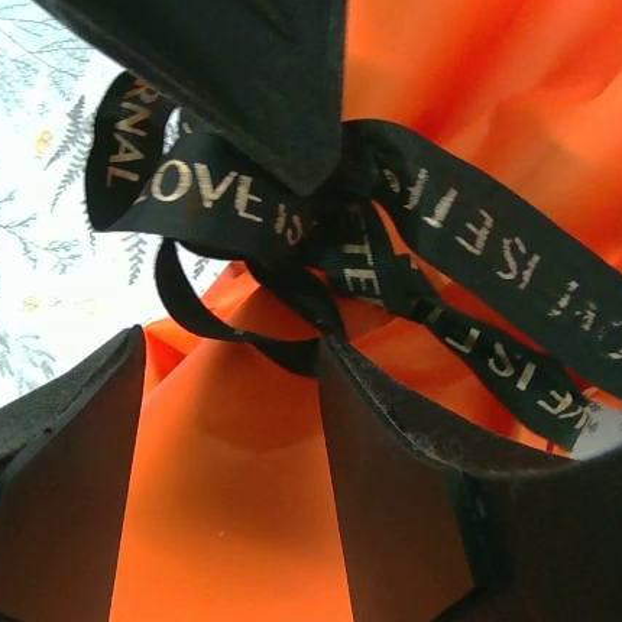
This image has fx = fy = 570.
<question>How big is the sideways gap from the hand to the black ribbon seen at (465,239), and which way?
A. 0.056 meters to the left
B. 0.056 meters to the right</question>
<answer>B</answer>
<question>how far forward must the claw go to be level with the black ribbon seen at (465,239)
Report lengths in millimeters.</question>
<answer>12 millimeters</answer>
